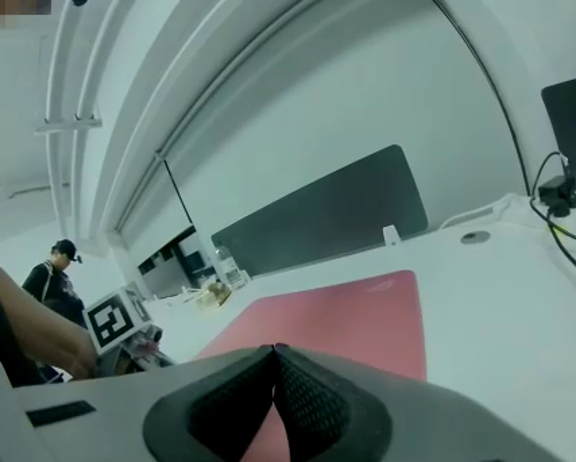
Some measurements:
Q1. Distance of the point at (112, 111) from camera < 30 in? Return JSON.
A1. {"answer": false}

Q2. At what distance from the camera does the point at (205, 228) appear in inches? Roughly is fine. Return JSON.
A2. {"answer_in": 53}

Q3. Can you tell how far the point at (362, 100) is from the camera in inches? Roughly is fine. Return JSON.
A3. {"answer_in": 27}

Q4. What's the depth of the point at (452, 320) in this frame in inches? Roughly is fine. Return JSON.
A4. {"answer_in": 8}

